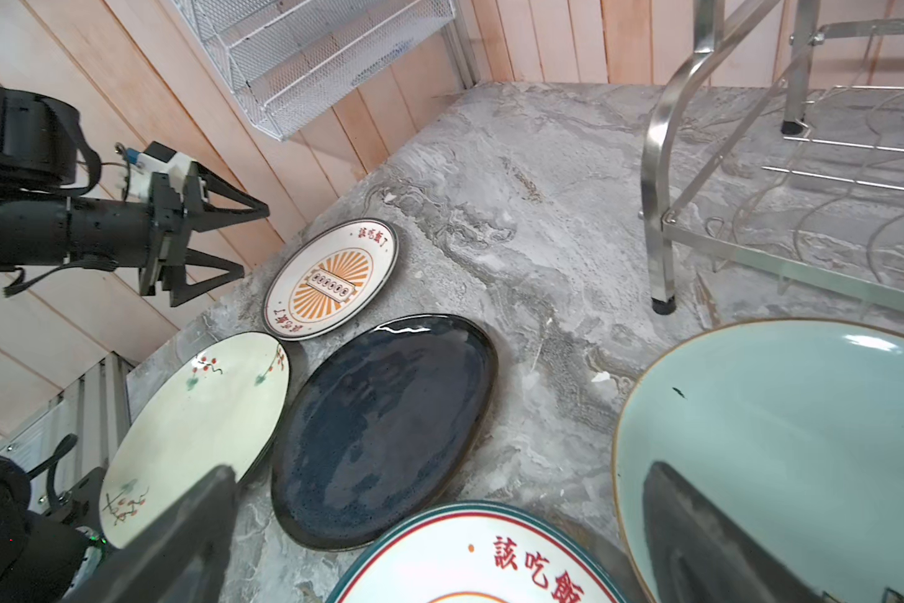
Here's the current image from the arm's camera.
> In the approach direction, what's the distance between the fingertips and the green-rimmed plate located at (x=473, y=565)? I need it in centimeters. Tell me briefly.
7.8 cm forward.
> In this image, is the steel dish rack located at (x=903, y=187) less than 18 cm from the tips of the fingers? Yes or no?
No.
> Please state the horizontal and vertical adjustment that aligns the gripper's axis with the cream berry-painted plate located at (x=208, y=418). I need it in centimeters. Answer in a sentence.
Move the gripper 24.4 cm left and 24.7 cm down.
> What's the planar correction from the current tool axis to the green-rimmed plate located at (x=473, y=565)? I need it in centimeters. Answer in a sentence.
To center the green-rimmed plate located at (x=473, y=565) on the tool axis, the gripper moves 1.7 cm right and 17.3 cm down.
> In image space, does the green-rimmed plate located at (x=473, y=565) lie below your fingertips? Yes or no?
Yes.
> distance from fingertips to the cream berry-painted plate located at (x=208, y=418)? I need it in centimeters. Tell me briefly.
Something like 42.7 cm.
